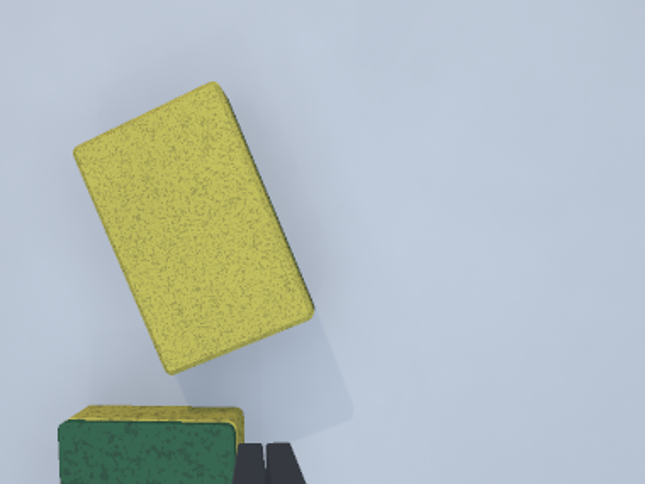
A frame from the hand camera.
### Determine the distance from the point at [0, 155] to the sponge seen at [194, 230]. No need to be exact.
Measured in 3D, the distance from the point at [0, 155] to the sponge seen at [194, 230] is 4 inches.

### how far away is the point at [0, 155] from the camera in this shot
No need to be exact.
From the viewpoint of this photo, the point at [0, 155] is 11 inches away.

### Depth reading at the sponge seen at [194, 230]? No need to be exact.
The sponge seen at [194, 230] sits 10 inches from the camera.

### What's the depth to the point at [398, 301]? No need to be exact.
The depth of the point at [398, 301] is 11 inches.

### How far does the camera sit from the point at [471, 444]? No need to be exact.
The point at [471, 444] has a depth from the camera of 11 inches.

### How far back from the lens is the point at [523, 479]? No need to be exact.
The z-distance from the camera to the point at [523, 479] is 11 inches.

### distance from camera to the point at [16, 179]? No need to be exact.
In this image, the depth of the point at [16, 179] is roughly 11 inches.

